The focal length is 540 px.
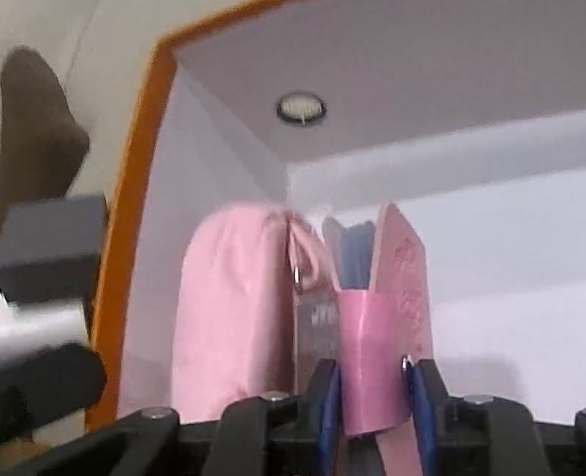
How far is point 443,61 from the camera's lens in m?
0.223

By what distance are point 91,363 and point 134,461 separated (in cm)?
7.9

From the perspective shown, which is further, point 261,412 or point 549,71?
point 549,71

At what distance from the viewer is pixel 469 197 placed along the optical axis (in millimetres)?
249

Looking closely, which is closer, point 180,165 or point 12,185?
point 180,165

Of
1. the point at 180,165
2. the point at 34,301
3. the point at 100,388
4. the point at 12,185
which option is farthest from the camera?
the point at 12,185

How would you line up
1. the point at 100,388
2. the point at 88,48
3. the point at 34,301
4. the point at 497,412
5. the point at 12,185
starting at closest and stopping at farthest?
the point at 497,412, the point at 100,388, the point at 34,301, the point at 12,185, the point at 88,48

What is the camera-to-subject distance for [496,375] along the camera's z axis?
8.33 inches

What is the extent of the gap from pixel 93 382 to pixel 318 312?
0.222 feet

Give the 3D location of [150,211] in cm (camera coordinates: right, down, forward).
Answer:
(-5.4, -1.0, 20.4)

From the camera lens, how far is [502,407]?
0.300 feet

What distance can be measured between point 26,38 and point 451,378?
613 mm

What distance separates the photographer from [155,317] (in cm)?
19.2

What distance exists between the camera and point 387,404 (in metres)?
0.128

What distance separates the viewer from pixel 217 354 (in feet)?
0.559

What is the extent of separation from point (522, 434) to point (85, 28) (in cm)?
70.6

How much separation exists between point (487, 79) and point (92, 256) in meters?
0.242

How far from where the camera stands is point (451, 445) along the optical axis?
8.8 cm

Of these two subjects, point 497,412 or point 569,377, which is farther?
point 569,377

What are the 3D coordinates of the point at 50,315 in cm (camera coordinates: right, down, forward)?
(-16.0, 4.9, 33.3)

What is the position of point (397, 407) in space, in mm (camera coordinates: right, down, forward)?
(25, 42, 130)

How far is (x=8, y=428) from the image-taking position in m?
0.121

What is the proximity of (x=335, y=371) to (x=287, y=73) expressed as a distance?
0.503 feet
